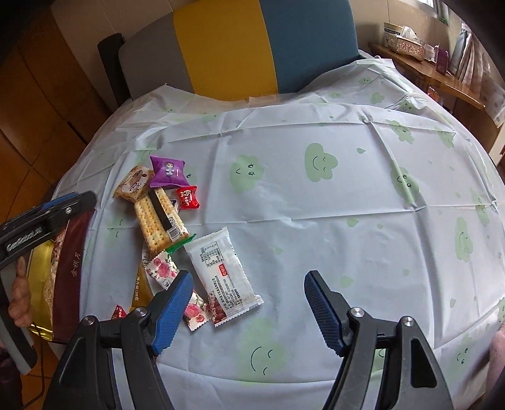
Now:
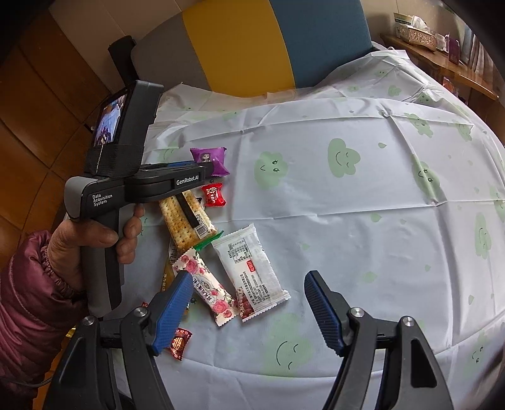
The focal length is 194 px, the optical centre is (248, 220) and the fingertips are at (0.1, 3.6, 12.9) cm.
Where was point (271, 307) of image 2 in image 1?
[243, 312]
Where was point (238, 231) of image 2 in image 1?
[210, 234]
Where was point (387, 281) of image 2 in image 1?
[364, 285]
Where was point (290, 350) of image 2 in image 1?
[265, 356]
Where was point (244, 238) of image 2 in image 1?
[217, 242]
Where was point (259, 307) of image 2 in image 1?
[232, 311]
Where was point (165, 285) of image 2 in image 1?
[138, 288]
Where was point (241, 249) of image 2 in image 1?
[213, 253]
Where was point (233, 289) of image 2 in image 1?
[205, 293]
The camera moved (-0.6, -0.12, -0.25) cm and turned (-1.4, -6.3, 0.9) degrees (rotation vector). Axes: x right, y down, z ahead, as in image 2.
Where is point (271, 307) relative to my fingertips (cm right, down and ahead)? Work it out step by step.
Same point in image 1: (243, 312)
Lens distortion: small
Corrected for the turn = (243, 312) rotated by (1.4, 6.3, -0.9) degrees = (266, 306)
Disparity in x = 266 − 271 = -5 px, too small to triangulate
Depth by eye ≈ 16.2 cm
Right of the camera ≈ 2.1 cm
Down from the camera ≈ 7.9 cm
Offset = (right, down, depth) − fingertips = (2.1, 7.9, 16.2) − (0.1, 3.6, 12.9) = (2.0, 4.3, 3.3) cm
Between the fingers? no
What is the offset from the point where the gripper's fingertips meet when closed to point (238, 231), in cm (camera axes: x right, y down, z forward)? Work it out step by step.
Same point in image 1: (210, 234)
Lens distortion: small
Corrected for the turn = (210, 234) rotated by (1.4, 6.3, -0.9) degrees = (232, 229)
Disparity in x = 232 − 238 = -6 px, too small to triangulate
Depth by eye ≈ 20.6 cm
Right of the camera = (x − centre x) × depth / focal length = (238 − 248) × 20.6 / 194 = -1.1 cm
Down from the camera = (y − centre y) × depth / focal length = (231 − 220) × 20.6 / 194 = 1.2 cm
Offset = (right, down, depth) − fingertips = (-1.1, 1.2, 20.6) − (0.1, 3.6, 12.9) = (-1.2, -2.4, 7.7) cm
Between the fingers? no
